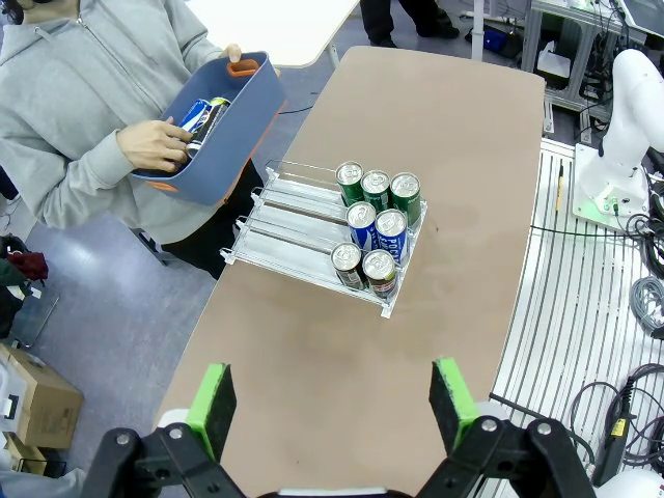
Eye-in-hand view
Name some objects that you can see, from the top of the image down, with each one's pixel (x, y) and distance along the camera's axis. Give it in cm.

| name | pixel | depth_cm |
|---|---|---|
| blue soda can | [195, 117] | 62.9 |
| green soda can | [349, 174] | 66.3 |
| green soda can | [376, 184] | 64.0 |
| green soda can | [405, 188] | 62.6 |
| blue soda can | [360, 216] | 62.1 |
| blue soda can | [390, 224] | 60.2 |
| white can rack | [294, 225] | 80.3 |
| cardboard box | [50, 406] | 145.0 |

